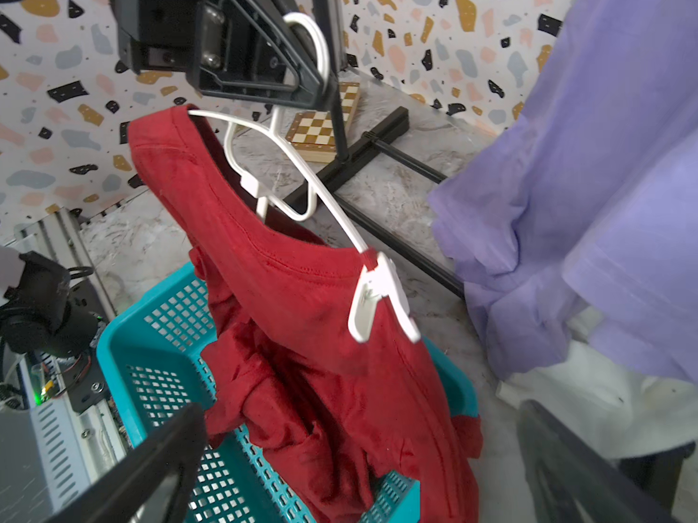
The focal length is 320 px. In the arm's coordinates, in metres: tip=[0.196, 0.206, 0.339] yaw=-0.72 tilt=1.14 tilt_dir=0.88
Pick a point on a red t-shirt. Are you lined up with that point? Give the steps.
Red t-shirt: at (341, 406)
Going straight down, the gripper lands at: (383, 485)
Offset right in the picture ≈ -0.042 m
Offset up in the picture ≈ 0.063 m
Picture right, in the arm's axes = (cos(yaw), sin(yaw)) = (cos(-0.72), sin(-0.72)) = (0.752, -0.659)
Picture up, in the arm's axes = (-sin(yaw), cos(yaw)) = (0.659, 0.752)
Move = offset right × picture right + offset up × picture up = -0.042 × (0.752, -0.659) + 0.063 × (0.659, 0.752) = (0.010, 0.075) m
Target = tip + move = (0.196, 0.206) + (0.010, 0.075) = (0.206, 0.281) m
Length of the move = √(0.010² + 0.075²) = 0.076 m
Lined up (within 0.02 m)? 0.076 ≥ 0.02, so no
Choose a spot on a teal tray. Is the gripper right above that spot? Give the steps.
Teal tray: at (158, 376)
Going straight down, the gripper lands at: (383, 485)
Offset right in the picture ≈ -0.270 m
Offset up in the picture ≈ 0.098 m
Picture right, in the arm's axes = (cos(yaw), sin(yaw)) = (cos(-0.72), sin(-0.72)) = (0.752, -0.659)
Picture up, in the arm's axes = (-sin(yaw), cos(yaw)) = (0.659, 0.752)
Move = offset right × picture right + offset up × picture up = -0.270 × (0.752, -0.659) + 0.098 × (0.659, 0.752) = (-0.138, 0.252) m
Target = tip + move = (0.196, 0.206) + (-0.138, 0.252) = (0.058, 0.458) m
Length of the move = √((-0.138)² + 0.252²) = 0.287 m
Lined up (within 0.02 m)? 0.287 ≥ 0.02, so no
